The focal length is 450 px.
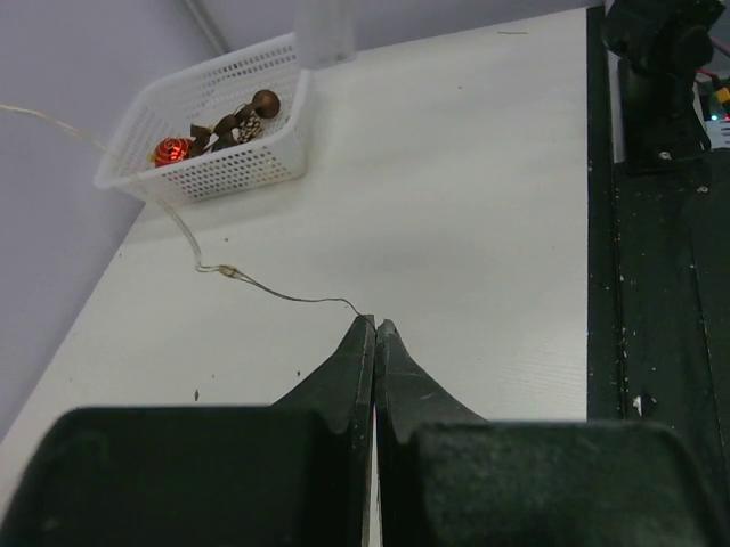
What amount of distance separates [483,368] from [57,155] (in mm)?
673

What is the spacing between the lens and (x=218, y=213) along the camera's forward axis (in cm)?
69.4

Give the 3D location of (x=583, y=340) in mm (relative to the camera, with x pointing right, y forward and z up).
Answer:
(195, 406, -60)

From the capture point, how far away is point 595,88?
57.0 centimetres

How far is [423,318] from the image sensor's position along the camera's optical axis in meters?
0.473

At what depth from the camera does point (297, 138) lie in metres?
0.601

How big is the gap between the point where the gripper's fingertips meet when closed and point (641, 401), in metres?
0.317

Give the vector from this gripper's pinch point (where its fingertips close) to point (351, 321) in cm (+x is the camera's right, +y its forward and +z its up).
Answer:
(-2.2, 35.2, -3.4)

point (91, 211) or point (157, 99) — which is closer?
point (91, 211)

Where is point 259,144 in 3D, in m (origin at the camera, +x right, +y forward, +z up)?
(-0.143, 0.573, 0.168)

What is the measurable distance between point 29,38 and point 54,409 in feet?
1.695

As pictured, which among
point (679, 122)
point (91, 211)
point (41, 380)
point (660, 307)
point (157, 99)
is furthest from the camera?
point (157, 99)

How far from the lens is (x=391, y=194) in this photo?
1.929ft

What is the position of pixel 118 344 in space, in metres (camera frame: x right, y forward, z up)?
(-0.349, 0.611, -0.098)

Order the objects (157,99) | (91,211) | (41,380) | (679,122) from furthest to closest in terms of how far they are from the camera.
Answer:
(157,99) → (91,211) → (41,380) → (679,122)

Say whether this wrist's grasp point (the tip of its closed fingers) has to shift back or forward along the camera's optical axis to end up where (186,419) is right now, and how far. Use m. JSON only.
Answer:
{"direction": "back", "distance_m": 0.115}

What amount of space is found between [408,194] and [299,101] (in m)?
0.196

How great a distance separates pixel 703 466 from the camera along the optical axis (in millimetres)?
322

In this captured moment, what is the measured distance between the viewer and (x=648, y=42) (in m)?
0.407

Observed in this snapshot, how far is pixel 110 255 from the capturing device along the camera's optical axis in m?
0.731

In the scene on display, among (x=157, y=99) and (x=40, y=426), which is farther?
(x=157, y=99)

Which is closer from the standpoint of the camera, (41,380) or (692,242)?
(692,242)

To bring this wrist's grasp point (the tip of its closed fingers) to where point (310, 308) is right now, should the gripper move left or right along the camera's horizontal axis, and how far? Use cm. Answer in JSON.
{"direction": "left", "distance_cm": 7.2}

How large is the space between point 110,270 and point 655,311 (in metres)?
0.745

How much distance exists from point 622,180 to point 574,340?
19.6 centimetres

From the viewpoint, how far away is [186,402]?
0.519 m

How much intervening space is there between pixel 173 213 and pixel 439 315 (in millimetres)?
496
